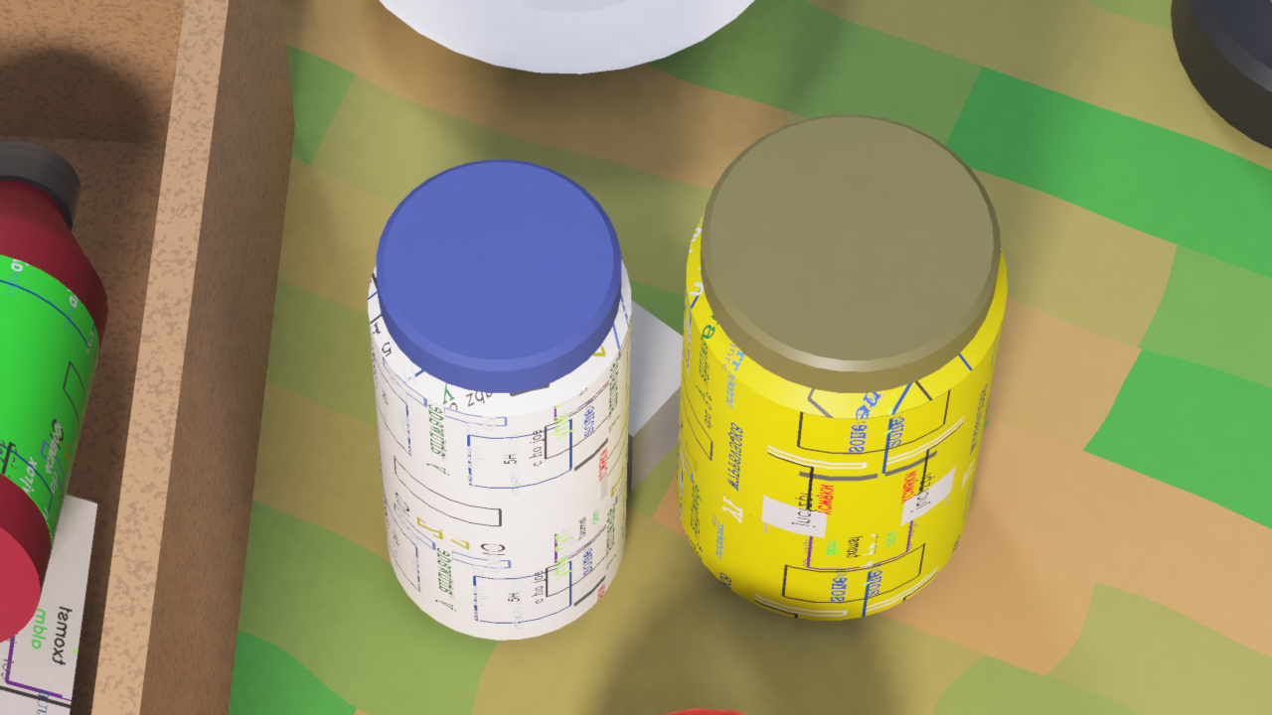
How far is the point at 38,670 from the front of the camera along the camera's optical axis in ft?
3.530

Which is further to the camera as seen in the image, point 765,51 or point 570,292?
point 765,51

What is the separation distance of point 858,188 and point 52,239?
0.672 feet

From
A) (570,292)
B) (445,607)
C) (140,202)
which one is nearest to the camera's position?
(570,292)

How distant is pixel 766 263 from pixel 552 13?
0.220m

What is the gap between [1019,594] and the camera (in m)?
1.159

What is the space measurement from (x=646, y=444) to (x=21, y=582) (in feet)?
0.653

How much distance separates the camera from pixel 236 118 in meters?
1.076

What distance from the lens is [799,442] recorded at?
1.062m

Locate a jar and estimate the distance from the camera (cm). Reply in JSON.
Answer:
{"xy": [837, 365], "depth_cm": 103.3}

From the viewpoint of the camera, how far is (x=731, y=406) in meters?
1.067

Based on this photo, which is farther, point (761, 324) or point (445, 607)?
point (445, 607)

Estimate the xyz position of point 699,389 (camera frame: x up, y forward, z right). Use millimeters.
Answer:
(-8, 1082, 16)

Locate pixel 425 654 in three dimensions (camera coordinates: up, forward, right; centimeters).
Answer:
(-8.0, 114.7, -5.7)

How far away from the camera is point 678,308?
1201mm

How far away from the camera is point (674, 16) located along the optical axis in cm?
123.3

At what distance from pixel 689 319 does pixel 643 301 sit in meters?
0.133

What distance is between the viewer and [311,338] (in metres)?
1.194
